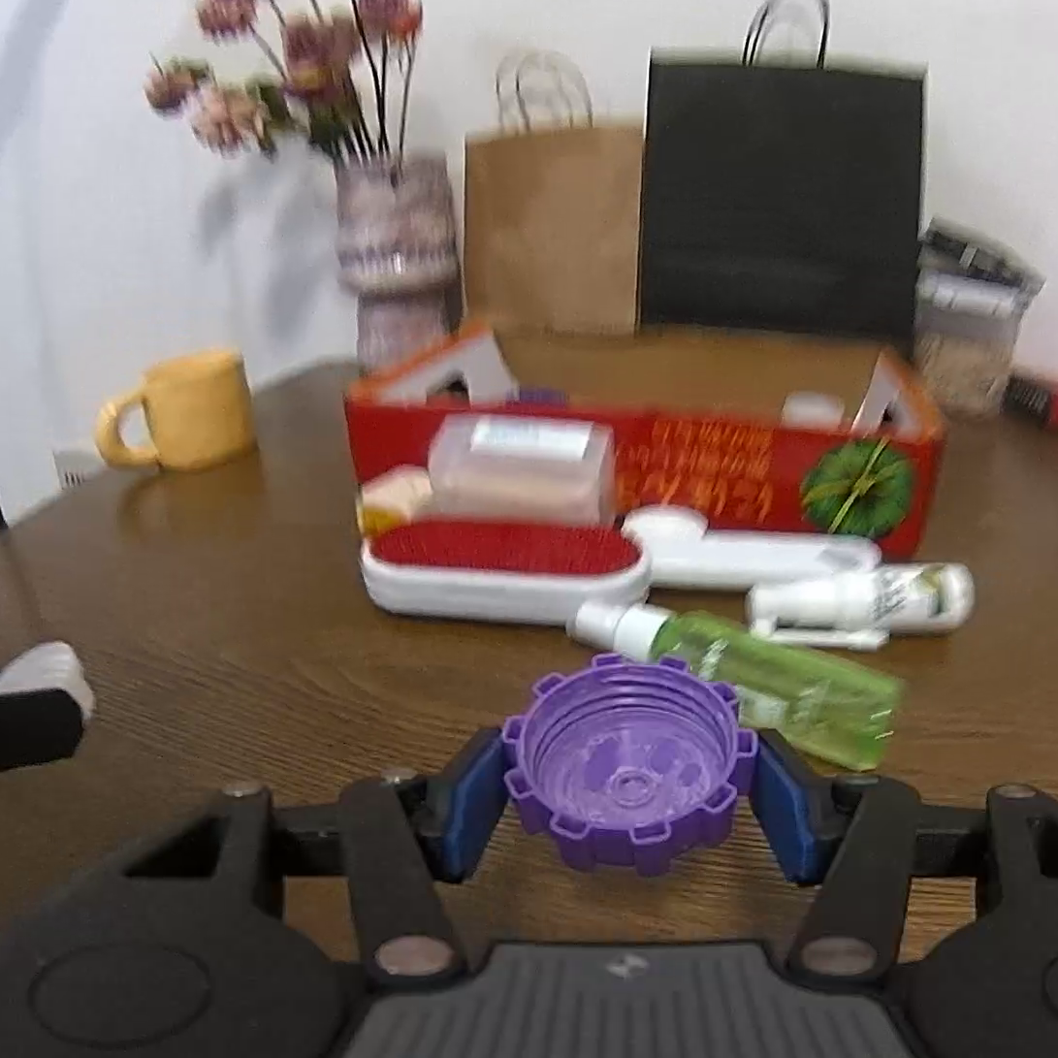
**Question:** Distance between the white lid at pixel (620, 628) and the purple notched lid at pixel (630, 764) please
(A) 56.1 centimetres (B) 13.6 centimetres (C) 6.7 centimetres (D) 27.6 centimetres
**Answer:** (B) 13.6 centimetres

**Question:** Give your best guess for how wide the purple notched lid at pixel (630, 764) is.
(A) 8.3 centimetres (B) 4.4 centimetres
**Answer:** (B) 4.4 centimetres

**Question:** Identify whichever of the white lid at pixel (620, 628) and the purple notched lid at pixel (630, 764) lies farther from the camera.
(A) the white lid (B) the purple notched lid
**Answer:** (A) the white lid

